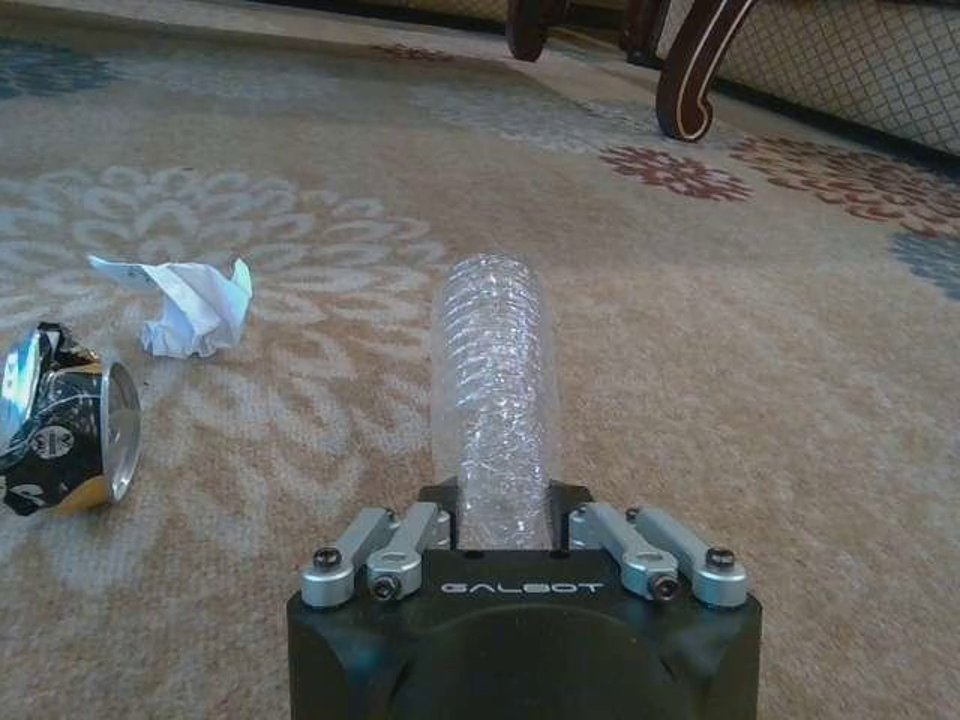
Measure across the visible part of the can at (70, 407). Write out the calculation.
Physical span ~ 6.9 cm
Edges: (70, 333), (70, 509)
Span in pixels = 509 - 333 = 176 px
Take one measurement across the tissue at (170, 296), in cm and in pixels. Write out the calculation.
Physical span ~ 4.8 cm
Edges: (169, 356), (171, 263)
Span in pixels = sqrt((171 - 169)**2 + (356 - 263)**2) = 93 px
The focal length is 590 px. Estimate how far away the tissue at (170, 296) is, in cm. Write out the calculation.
Distance = focal length * physical span / span in pixels = 590 * 4.8 / 93 = 30.5 cm
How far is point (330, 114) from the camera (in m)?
0.774
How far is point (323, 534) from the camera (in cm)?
23.9
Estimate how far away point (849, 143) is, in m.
1.243
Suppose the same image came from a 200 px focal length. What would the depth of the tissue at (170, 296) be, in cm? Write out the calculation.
Distance = focal length * physical span / span in pixels = 200 * 4.8 / 93 = 10.3 cm
